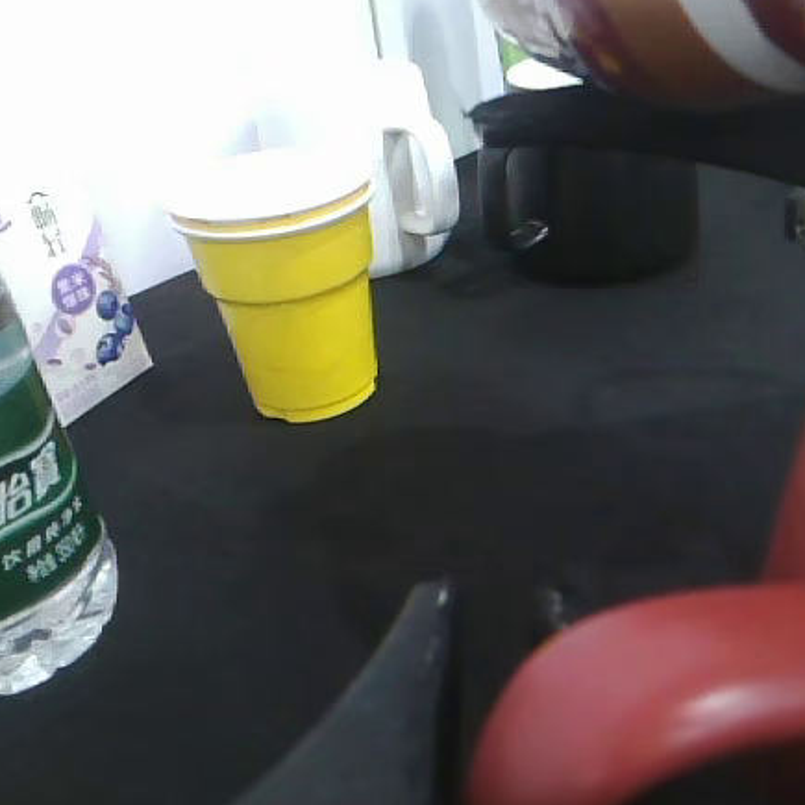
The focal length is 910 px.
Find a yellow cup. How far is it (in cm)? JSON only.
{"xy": [297, 287], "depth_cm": 30.3}
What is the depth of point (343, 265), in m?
0.309
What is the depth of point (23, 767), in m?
0.211
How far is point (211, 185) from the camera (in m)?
0.319
